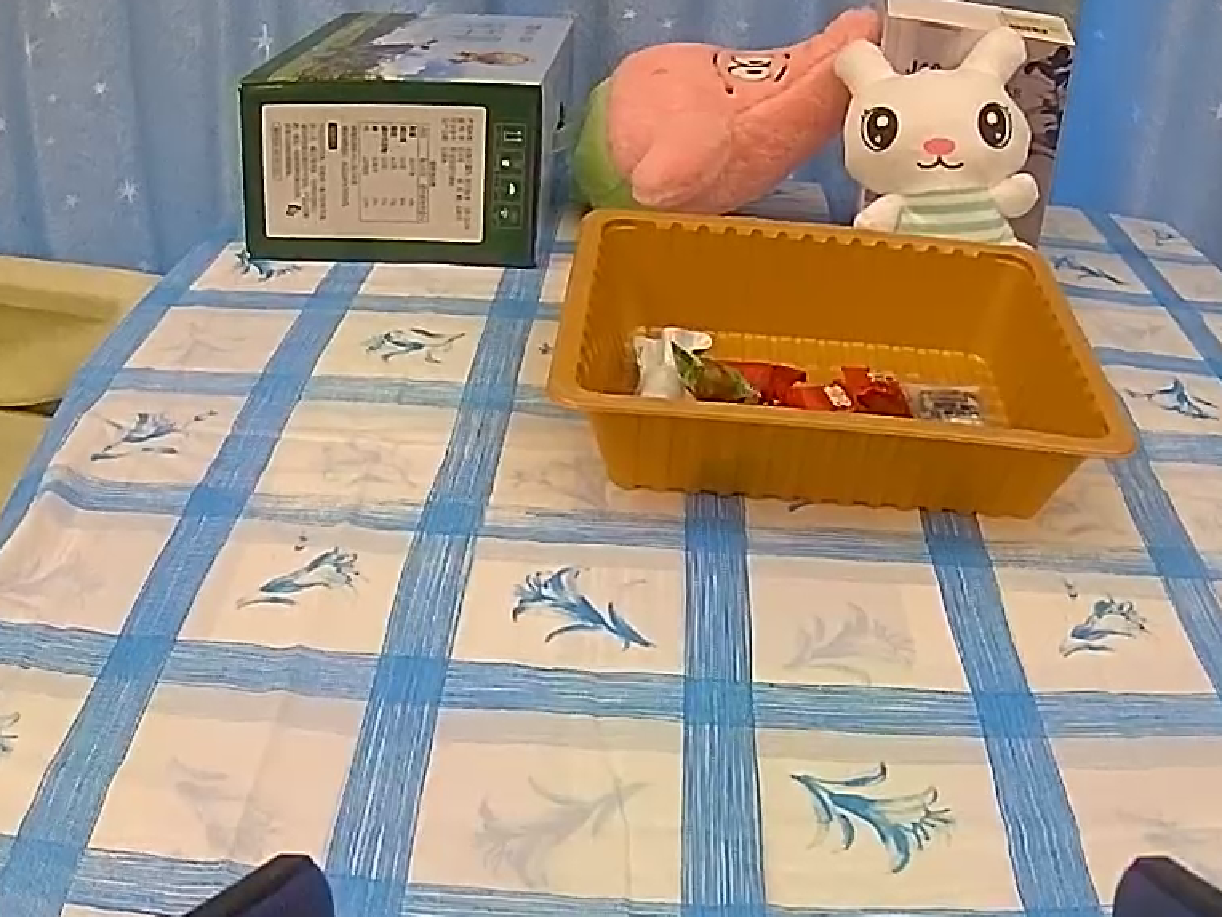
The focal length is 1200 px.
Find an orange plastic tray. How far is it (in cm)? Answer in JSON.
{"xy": [778, 290], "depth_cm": 69.2}
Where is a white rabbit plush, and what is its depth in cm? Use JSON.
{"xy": [938, 146], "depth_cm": 72.6}
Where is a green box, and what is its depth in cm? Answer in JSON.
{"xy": [397, 132], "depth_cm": 71.6}
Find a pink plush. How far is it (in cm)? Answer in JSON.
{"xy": [690, 124], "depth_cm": 78.1}
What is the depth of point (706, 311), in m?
0.697
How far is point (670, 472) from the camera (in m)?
0.569
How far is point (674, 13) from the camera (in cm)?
101.5
